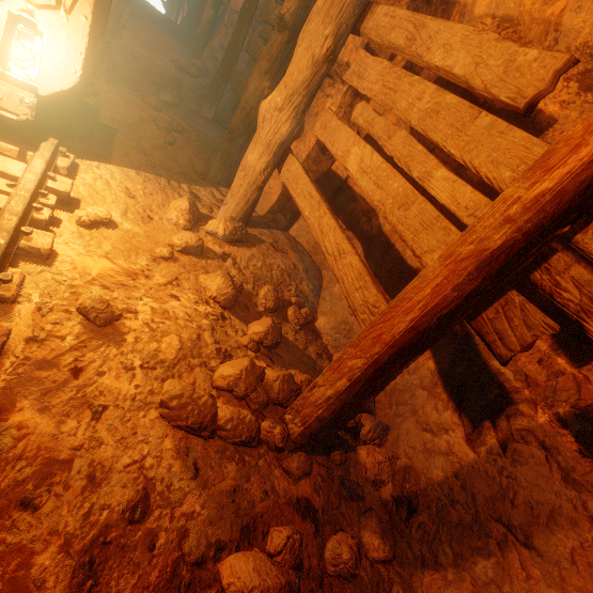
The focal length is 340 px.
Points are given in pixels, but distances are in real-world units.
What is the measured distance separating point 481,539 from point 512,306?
1222mm

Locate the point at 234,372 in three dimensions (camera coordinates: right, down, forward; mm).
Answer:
(-372, 452, 2018)

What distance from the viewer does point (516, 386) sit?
1.91 m

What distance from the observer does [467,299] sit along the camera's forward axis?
1.46 m

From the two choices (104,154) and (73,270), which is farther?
(104,154)

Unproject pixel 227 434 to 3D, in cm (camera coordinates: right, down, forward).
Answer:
(-37, 73, 179)

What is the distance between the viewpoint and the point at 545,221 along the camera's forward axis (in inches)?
49.0

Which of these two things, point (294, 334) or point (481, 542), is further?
point (294, 334)

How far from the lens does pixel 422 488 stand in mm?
2119

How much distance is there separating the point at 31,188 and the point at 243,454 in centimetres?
228

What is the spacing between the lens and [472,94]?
7.63ft

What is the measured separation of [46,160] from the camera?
2.62 m

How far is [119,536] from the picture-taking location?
1.39 metres

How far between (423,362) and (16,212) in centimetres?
296

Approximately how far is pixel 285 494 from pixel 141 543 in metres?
0.75

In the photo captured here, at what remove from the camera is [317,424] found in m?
1.91

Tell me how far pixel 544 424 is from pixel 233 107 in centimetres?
692

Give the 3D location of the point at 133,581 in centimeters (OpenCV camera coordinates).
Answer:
(-64, 112, 131)

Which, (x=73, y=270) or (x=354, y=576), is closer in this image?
(x=354, y=576)

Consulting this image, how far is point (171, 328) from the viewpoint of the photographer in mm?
2235

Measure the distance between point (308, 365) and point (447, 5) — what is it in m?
3.08

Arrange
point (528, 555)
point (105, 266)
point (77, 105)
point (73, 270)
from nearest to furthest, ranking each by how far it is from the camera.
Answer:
point (528, 555) → point (73, 270) → point (105, 266) → point (77, 105)

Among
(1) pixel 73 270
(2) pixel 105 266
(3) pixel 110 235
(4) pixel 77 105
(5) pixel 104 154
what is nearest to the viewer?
(1) pixel 73 270
